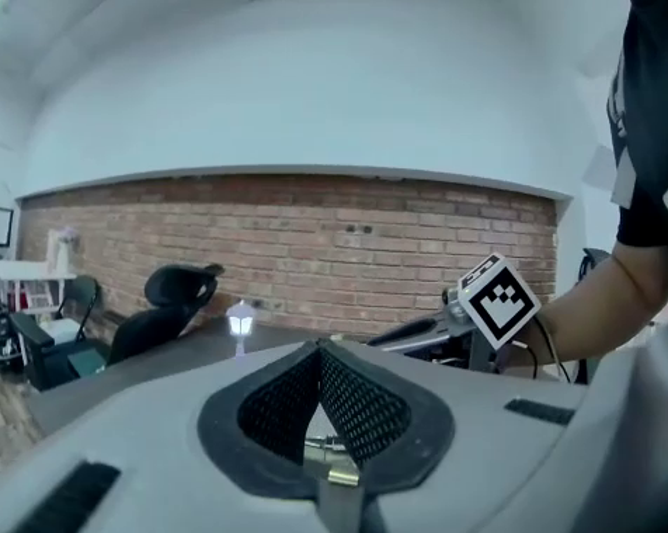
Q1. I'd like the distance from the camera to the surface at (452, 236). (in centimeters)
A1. roughly 87.0 centimeters

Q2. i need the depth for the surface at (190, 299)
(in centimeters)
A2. roughly 62.0 centimeters

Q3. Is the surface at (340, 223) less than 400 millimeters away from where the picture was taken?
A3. no

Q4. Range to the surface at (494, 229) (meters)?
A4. roughly 0.865 meters

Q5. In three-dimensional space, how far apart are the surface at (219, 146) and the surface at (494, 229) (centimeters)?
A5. roughly 128.6 centimeters

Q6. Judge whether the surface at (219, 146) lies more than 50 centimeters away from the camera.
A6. yes

